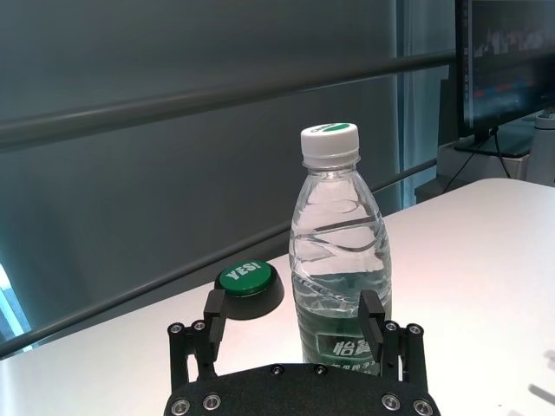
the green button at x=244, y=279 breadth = 6.2 cm
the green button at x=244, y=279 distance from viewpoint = 40.7 cm
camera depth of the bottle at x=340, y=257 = 18.8 cm
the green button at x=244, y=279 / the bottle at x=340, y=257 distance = 23.9 cm
